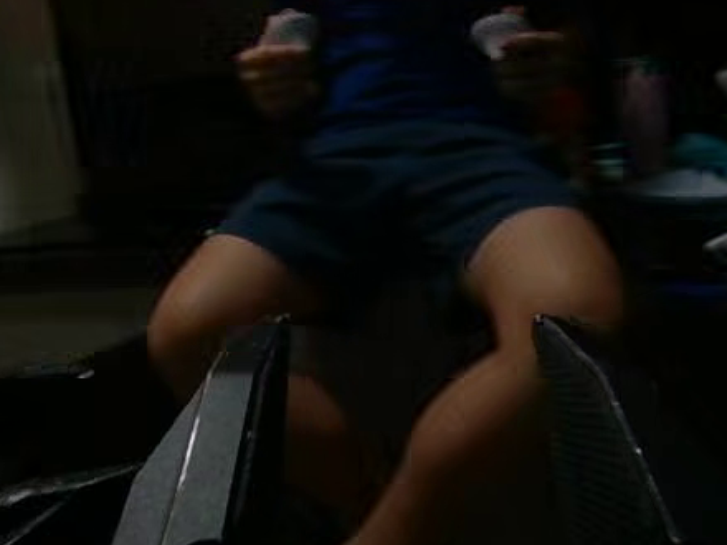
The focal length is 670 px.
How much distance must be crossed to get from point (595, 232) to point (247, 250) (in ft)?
1.277

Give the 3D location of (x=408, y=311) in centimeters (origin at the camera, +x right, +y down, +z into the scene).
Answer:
(6.2, 5.2, 93.2)

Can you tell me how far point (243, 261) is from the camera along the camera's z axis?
2.572 ft

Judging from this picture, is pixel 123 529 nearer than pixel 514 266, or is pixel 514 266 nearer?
pixel 123 529

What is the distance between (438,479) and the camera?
0.676m

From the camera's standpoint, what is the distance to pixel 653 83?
108.1 centimetres

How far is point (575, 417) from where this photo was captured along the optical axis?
91mm

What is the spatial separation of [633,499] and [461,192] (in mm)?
749

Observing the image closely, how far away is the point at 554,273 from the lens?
2.034ft

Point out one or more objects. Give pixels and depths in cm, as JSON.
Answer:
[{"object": "seated person", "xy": [400, 179], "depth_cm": 85.5}]

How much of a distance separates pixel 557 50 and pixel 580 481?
77.9 centimetres

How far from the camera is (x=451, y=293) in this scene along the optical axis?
82.0 cm

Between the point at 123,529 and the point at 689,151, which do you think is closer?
the point at 123,529

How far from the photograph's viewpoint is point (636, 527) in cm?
7.3

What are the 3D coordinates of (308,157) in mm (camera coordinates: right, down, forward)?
(-74, -155, 894)

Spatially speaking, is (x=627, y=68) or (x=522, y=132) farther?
(x=627, y=68)

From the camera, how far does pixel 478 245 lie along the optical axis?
0.755 meters

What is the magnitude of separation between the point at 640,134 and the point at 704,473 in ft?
3.794
